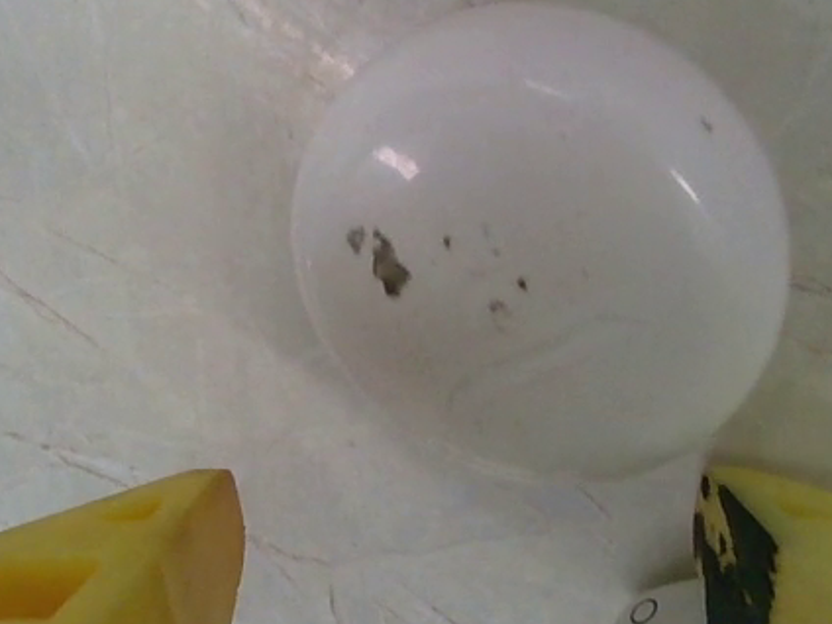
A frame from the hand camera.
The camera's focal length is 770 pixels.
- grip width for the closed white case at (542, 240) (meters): 0.05
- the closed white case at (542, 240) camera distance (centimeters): 7
